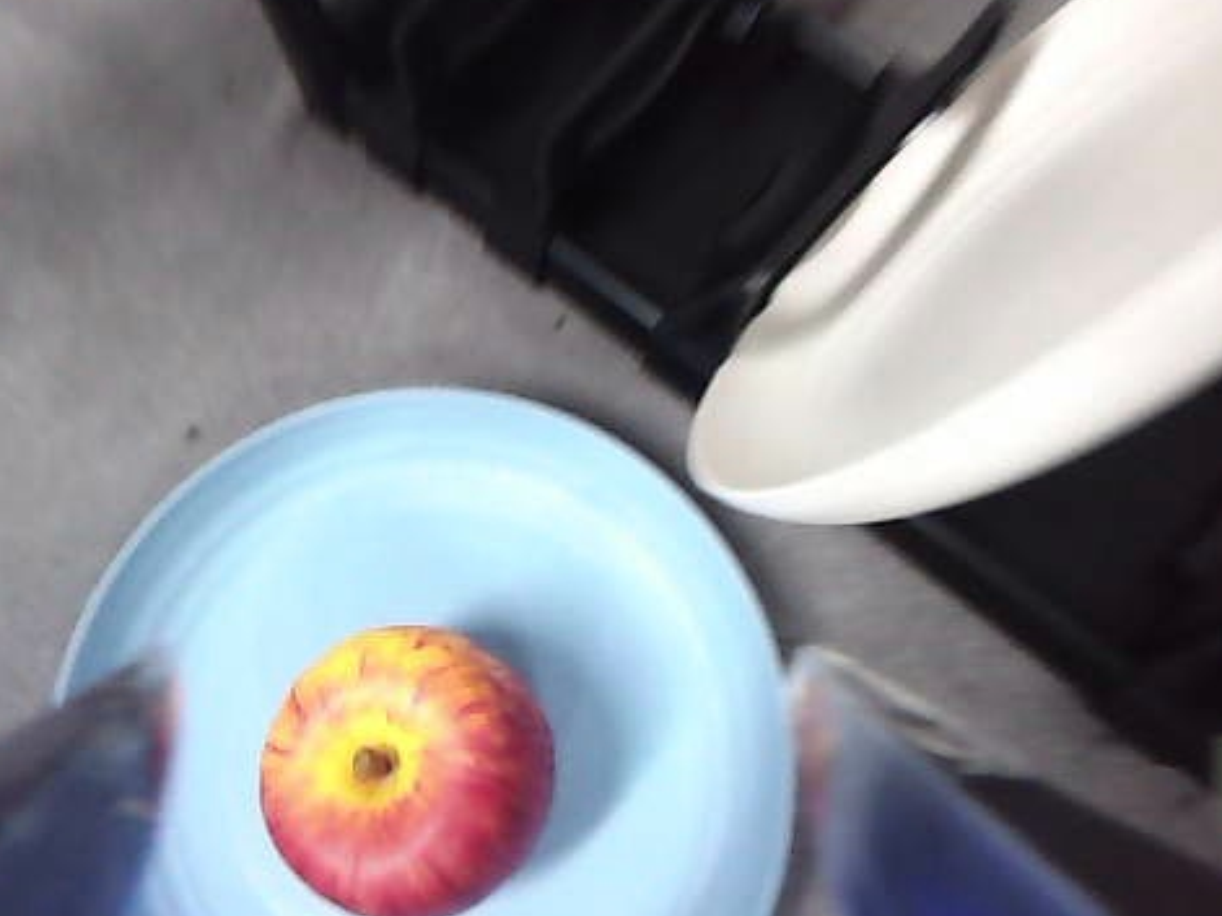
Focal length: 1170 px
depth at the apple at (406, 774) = 26.4 cm.
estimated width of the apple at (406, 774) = 6.6 cm.
